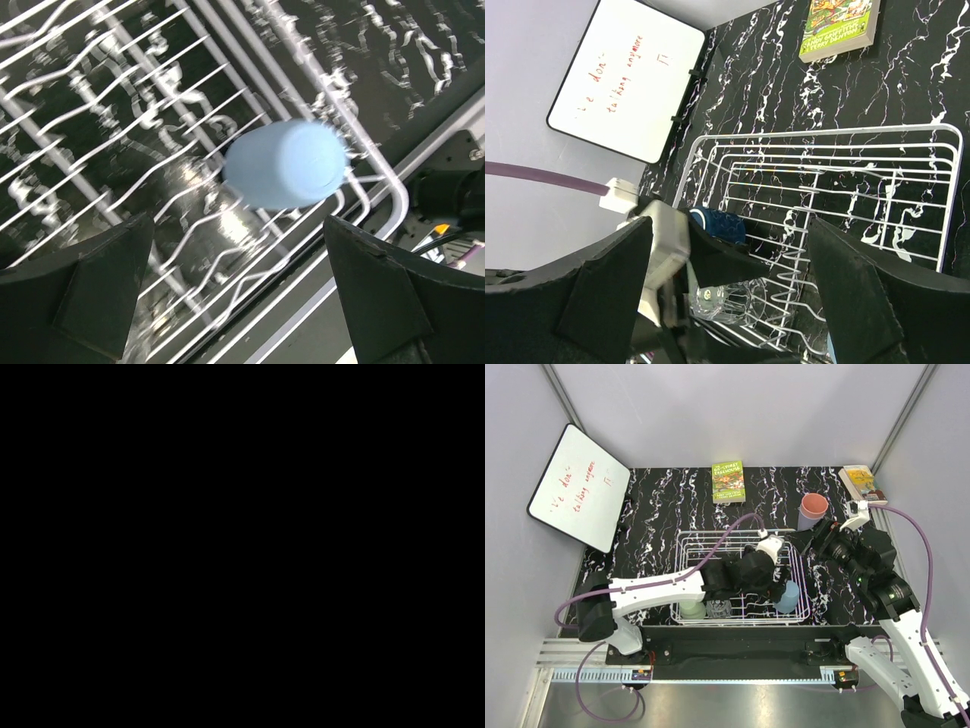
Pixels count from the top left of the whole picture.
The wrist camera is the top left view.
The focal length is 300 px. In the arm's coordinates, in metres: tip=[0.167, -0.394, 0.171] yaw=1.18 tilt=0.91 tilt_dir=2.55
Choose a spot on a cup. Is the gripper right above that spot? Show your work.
Cup: pixel (283, 165)
Where the gripper would land: (202, 206)
Gap right in the picture ≈ 0.034 m
Gap up in the picture ≈ 0.032 m
Picture right, in the arm's axes = (cos(yaw), sin(yaw)) = (cos(1.18), sin(1.18)) = (0.381, 0.925)
Picture up, in the arm's axes = (-sin(yaw), cos(yaw)) = (-0.925, 0.381)
Move = gap right × picture right + gap up × picture up = 0.034 × (0.381, 0.925) + 0.032 × (-0.925, 0.381) = (-0.017, 0.044) m
Target = tip + move = (0.167, -0.394) + (-0.017, 0.044) = (0.150, -0.350) m
Distance to move = √((-0.017)² + 0.044²) = 0.047 m
Lined up (within 0.02 m)? 0.047 ≥ 0.02, so no
